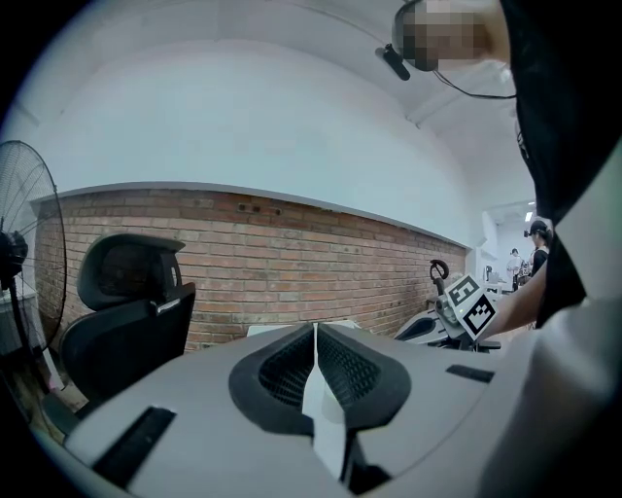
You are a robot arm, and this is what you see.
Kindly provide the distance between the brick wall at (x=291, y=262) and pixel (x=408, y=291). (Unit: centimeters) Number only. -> 109.6
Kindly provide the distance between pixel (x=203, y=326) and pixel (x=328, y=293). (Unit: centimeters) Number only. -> 72.8
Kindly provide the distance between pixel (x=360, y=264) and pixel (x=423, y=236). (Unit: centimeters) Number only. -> 89.6
